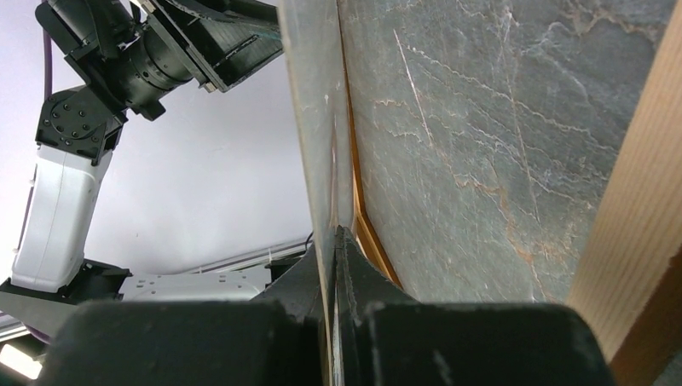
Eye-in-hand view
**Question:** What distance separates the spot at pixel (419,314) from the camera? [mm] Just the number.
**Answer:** 33

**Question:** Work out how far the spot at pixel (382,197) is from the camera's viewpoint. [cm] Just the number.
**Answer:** 34.8

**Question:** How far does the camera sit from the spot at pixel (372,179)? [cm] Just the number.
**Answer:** 37.3

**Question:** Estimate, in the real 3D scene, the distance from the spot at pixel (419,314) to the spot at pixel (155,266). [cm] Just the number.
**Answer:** 94.9

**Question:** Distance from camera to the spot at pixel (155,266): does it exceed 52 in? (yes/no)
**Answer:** No

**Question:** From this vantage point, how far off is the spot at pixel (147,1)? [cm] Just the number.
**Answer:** 30.1

